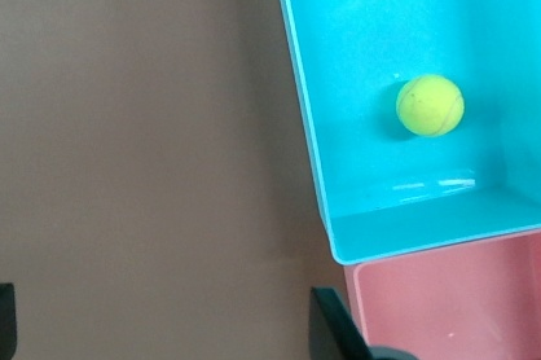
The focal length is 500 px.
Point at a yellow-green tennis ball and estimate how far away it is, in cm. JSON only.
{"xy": [431, 101], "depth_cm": 51.2}
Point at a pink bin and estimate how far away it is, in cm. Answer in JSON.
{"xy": [509, 307], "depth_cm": 59.0}
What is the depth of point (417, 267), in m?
0.588
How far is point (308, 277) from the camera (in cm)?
59.4
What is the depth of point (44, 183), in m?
0.590
